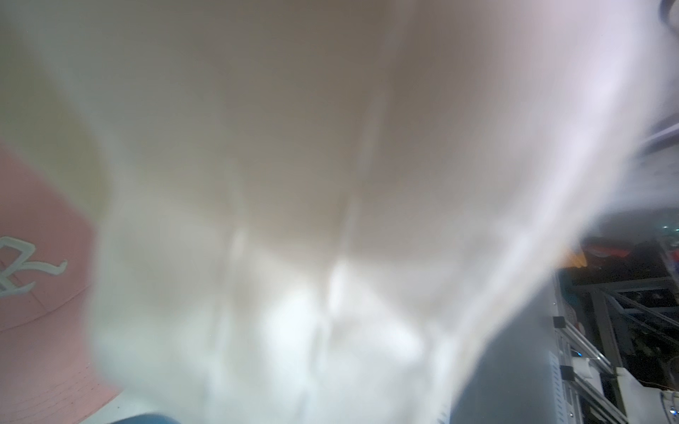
I need to know which of pixel (493,369) and pixel (65,254) is farther from the camera. Format: JSON
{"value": "pixel (493,369)"}

I need to know which of pixel (556,386) and pixel (82,394) is farther from the camera. Format: JSON
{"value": "pixel (556,386)"}

I need to know which of pixel (371,375) and pixel (488,364) is farther from the camera. Format: JSON
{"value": "pixel (488,364)"}

How far from the camera would you say pixel (302,379) is? Report lengths in centimetres. Format: JSON
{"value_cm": 19.9}

How far would I have to move to get from pixel (493,369) to pixel (371,375) in a straight line? Report lengths in centimetres. Format: JSON
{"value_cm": 39.3}

How much distance lies between pixel (302,379) and pixel (556,386), point to point? Report lengths in centimetres. Format: JSON
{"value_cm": 70.0}

Q: distance between pixel (82,394) and pixel (488,364)? Report lengths in centimetres. Format: JSON
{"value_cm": 58.6}

